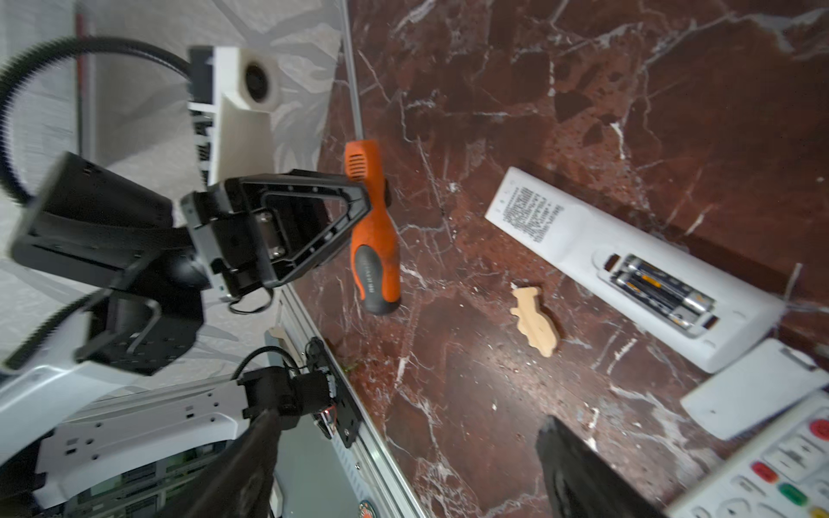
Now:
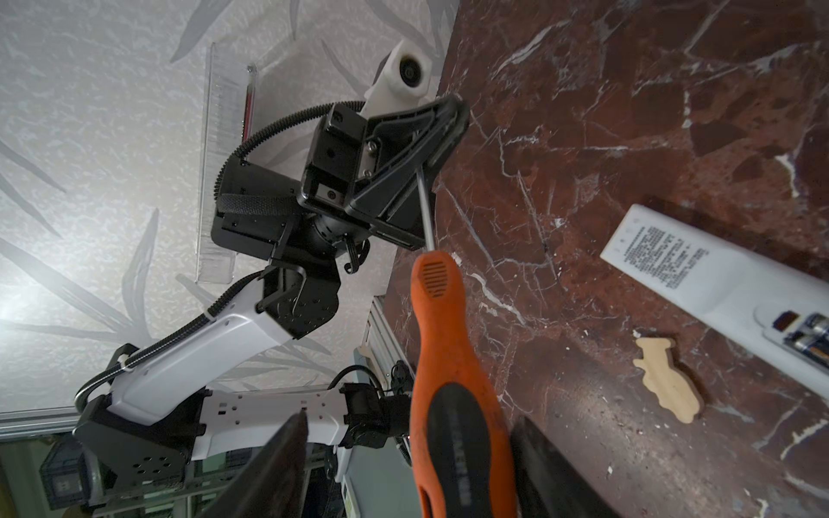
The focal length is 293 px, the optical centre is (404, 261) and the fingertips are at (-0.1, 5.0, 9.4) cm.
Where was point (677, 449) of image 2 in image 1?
[541, 380]
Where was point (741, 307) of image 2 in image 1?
[583, 254]
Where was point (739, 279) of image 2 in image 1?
[583, 230]
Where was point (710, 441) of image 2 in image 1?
[564, 369]
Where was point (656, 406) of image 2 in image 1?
[527, 347]
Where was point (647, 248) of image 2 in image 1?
[520, 207]
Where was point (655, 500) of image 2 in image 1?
[526, 425]
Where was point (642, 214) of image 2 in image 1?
[517, 176]
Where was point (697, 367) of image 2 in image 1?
[556, 309]
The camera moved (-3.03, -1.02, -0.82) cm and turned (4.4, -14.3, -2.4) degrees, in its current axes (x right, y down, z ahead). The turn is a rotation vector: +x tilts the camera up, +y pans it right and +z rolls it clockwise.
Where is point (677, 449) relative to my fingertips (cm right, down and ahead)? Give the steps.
Same point in image 1: (541, 380)
Lens distortion: small
Without the rotation = (541, 380) rotated by (-4.4, 14.3, 2.4) degrees = (646, 440)
Shift in x = 646 − 677 = -31 px
Pixels from centre = 646 − 404 = 242 px
Depth = (focal length × move right − pixels from centre × move ahead) ÷ shift = (293 × (-3.03) − 242 × (-0.82)) ÷ (-31) = (-887.79 − (-198.44)) ÷ (-31) = -689.35 ÷ (-31) = 22.2 cm
Right of the camera ≈ 20.9 cm
Down from the camera ≈ 13.3 cm
From the fingertips = (right, down, depth) − fingertips = (20.9, 13.3, 22.2) − (-0.1, 5.0, 9.4) = (21.0, 8.3, 12.8) cm
Between the fingers? no
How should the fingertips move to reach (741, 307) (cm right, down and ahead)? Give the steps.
Same point in image 1: (583, 254)
Lens distortion: small
Without the rotation = (583, 254) rotated by (-4.4, 14.3, 2.4) degrees = (705, 289)
Shift in x = 705 − 741 = -36 px
Pixels from centre = 705 − 404 = 301 px
Depth = (focal length × move right − pixels from centre × move ahead) ÷ shift = (293 × (-3.03) − 301 × (-0.82)) ÷ (-36) = (-887.79 − (-246.82)) ÷ (-36) = -640.97 ÷ (-36) = 17.8 cm
Right of the camera ≈ 20.6 cm
Down from the camera ≈ 2.6 cm
From the fingertips = (right, down, depth) − fingertips = (20.6, 2.6, 17.8) − (-0.1, 5.0, 9.4) = (20.7, -2.4, 8.4) cm
Between the fingers? no
